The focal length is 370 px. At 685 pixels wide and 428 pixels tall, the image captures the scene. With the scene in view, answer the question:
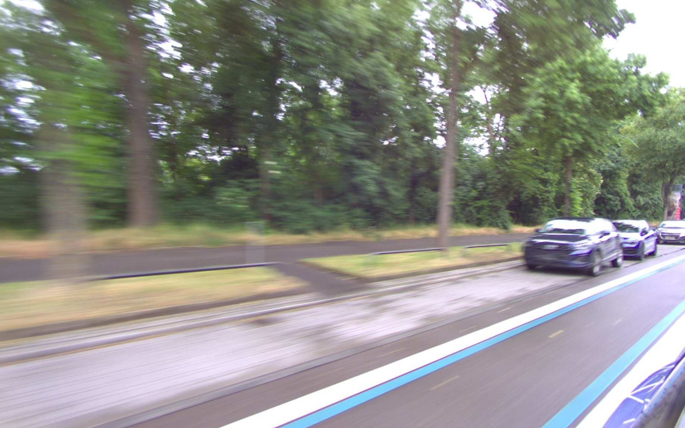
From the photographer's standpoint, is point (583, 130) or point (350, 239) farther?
point (583, 130)

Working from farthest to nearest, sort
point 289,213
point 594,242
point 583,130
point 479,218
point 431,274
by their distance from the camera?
point 479,218 > point 583,130 > point 289,213 > point 594,242 > point 431,274

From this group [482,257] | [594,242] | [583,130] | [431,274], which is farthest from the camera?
[583,130]

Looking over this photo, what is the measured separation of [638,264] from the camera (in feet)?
38.1

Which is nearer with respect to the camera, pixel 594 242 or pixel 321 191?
pixel 594 242

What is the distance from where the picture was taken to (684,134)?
30.4m

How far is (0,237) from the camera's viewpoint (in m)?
9.22

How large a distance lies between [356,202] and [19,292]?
13.4 meters

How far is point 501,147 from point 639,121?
21.7m

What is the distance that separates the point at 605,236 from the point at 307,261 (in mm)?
7998

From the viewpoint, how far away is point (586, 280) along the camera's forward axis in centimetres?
872

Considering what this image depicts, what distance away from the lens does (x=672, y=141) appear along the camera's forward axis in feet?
101

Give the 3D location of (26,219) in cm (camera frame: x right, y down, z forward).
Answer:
(-1104, 18, 1290)

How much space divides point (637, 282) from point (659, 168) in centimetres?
3424

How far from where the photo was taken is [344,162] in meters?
14.7

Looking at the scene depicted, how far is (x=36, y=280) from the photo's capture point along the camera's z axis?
6223mm

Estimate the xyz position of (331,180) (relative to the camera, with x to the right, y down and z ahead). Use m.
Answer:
(-0.60, -1.66, 19.18)

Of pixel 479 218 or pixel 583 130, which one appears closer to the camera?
pixel 583 130

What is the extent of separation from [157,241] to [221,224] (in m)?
3.75

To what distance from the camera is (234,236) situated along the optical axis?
12.0 metres

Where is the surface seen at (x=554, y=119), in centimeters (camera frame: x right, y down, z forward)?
(1119, -479, 1955)

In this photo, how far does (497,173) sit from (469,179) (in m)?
2.09

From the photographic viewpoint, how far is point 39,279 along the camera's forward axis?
633 cm
